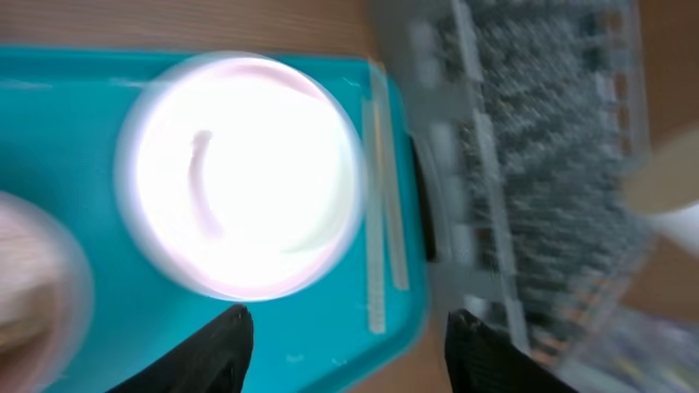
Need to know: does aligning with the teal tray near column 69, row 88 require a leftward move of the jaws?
Yes.
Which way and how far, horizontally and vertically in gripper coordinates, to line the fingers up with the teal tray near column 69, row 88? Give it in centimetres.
Left by 17.4 cm and up by 3.7 cm.
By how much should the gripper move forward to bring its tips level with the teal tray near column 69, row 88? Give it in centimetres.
15.3 cm.
